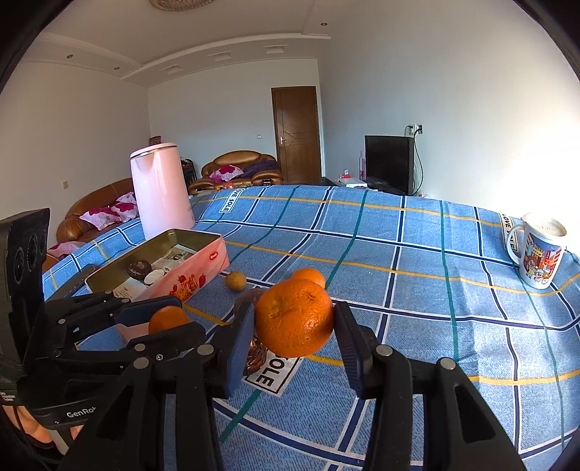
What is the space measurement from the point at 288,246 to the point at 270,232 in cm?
6.6

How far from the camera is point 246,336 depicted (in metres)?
0.095

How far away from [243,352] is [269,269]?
224 millimetres

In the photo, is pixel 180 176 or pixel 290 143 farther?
pixel 290 143

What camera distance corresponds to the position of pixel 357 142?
2528 mm

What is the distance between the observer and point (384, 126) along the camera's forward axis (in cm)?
180.1

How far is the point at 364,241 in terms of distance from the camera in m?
0.354

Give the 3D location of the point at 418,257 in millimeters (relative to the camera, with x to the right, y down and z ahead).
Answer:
(191, 12, 302)

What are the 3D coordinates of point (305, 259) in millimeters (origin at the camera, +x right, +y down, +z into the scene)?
(19, 15, 326)

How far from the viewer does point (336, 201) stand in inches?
16.80

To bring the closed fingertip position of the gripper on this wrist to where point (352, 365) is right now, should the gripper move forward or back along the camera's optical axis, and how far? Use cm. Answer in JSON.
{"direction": "back", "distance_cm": 5.3}

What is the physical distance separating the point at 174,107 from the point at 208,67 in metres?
1.045

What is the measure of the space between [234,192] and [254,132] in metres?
3.972

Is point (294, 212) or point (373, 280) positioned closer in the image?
point (373, 280)

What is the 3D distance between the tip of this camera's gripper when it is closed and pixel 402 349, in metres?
0.119

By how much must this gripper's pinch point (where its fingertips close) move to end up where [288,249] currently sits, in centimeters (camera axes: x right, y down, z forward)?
(-0.8, -3.6, 22.7)

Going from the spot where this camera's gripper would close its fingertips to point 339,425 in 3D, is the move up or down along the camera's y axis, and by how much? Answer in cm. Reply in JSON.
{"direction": "down", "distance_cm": 8.8}

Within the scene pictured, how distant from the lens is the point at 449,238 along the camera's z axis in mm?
311

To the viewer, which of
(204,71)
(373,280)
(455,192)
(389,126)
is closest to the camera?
(373,280)

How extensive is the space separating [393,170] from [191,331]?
180.7cm

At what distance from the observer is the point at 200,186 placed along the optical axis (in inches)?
129.26

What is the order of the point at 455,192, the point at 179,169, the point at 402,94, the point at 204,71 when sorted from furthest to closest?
the point at 204,71 > the point at 402,94 > the point at 455,192 > the point at 179,169

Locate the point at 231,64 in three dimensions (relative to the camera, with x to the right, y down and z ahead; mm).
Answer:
(-1203, -3627, 3104)

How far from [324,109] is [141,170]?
13.753 ft

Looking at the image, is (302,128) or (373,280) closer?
(373,280)

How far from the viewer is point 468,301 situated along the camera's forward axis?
0.198 m

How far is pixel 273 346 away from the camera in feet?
0.353
